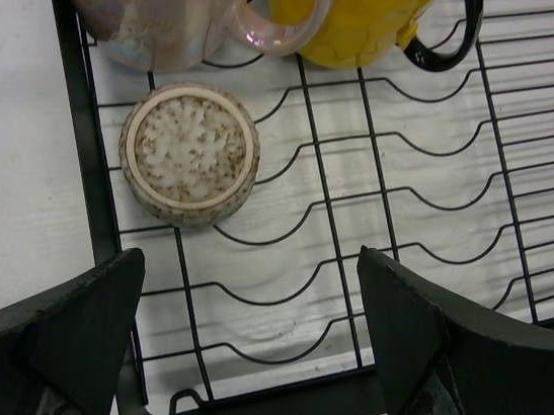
Operator: Please determine whether the spot at (271, 5) is closer to the camera than the pearly pink mug located at (162, 13).
Robot: No.
Operator: Depth of the yellow mug located at (374, 7) from the viewer (metres)?
Robot: 0.182
Operator: Is the upside-down speckled cup less than 0.4 m out from the lens?
Robot: Yes.
